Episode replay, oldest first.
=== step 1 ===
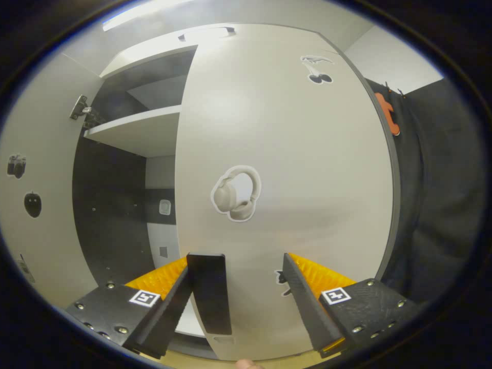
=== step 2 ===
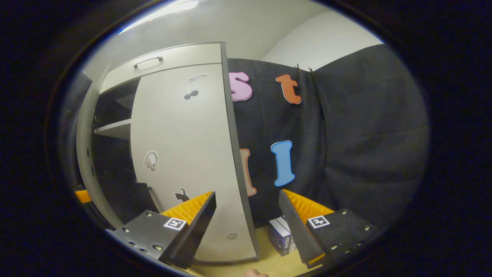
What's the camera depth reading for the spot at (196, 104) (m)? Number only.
0.249
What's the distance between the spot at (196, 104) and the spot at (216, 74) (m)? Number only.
0.112
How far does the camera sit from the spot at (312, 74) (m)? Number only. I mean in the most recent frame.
0.802
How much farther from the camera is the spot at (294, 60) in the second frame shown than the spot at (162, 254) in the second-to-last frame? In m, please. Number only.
0.665
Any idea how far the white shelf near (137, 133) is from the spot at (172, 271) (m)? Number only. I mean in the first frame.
0.268
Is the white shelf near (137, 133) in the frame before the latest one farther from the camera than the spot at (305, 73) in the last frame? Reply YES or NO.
NO
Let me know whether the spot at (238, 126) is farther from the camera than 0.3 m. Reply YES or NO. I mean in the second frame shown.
YES
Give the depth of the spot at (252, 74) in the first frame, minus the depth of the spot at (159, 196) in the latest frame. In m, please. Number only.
-0.049
